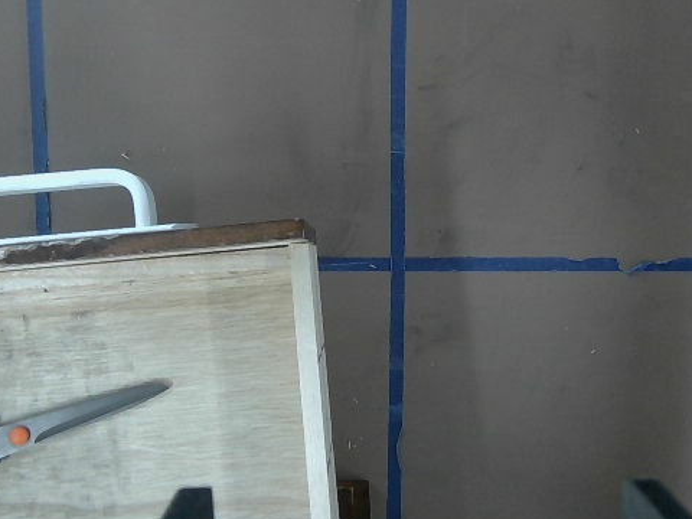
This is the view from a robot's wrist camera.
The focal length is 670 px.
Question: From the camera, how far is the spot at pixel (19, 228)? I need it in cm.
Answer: About 46.8 cm from the camera.

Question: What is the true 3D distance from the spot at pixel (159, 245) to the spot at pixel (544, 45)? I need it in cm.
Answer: Looks like 29.4 cm.

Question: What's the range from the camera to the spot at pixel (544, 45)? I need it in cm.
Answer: I'd estimate 44.2 cm.

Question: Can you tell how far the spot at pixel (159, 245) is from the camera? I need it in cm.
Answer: It's about 29.1 cm away.

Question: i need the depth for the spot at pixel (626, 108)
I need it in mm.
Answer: About 446 mm from the camera.

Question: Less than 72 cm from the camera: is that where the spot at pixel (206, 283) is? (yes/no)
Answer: Yes.

